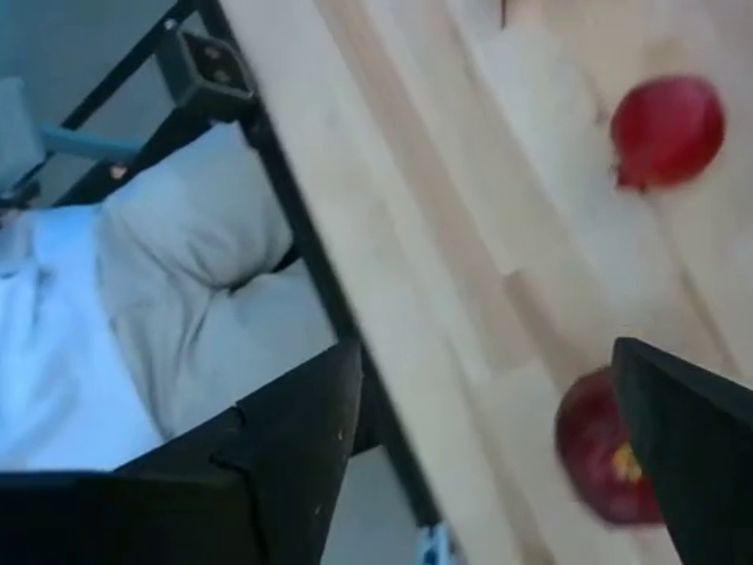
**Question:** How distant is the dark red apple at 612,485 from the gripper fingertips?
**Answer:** 11.0 centimetres

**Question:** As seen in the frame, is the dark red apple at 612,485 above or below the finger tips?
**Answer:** below

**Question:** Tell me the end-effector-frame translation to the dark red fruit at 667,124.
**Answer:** 7.8 centimetres right, then 4.1 centimetres up, then 12.1 centimetres forward

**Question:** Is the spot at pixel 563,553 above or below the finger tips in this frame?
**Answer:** below

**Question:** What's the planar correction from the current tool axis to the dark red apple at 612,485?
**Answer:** 5.0 centimetres right, then 8.3 centimetres down

